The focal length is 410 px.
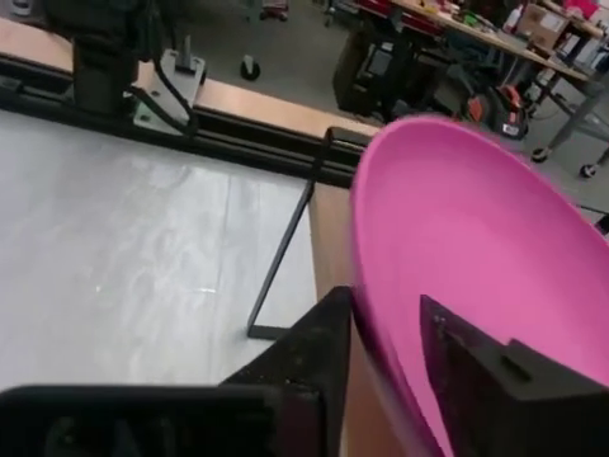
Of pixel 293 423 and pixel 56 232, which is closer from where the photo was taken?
pixel 293 423

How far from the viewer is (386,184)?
161 millimetres

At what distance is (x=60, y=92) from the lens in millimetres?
421

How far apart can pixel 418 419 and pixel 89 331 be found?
0.804 ft

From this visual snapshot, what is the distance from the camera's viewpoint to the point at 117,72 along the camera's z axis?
1.274 feet

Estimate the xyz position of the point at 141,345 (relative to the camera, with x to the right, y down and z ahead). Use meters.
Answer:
(-0.105, 0.076, 0.273)

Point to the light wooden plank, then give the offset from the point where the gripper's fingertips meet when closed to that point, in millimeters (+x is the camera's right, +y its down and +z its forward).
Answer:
[331, 235], offset (-7, -16, 81)

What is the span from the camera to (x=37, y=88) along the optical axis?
41.1 centimetres

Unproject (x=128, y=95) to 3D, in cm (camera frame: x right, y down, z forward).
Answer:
(-17.4, -13.2, 42.2)

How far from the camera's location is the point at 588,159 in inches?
129.50

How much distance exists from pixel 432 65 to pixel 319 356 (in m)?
2.84

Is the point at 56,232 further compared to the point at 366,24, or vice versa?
the point at 366,24

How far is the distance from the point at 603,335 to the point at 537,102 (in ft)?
12.12

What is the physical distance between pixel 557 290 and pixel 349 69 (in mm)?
2619

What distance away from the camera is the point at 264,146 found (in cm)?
46.0

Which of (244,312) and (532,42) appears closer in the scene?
(244,312)

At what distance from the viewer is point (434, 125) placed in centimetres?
18.4

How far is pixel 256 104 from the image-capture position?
0.53 meters
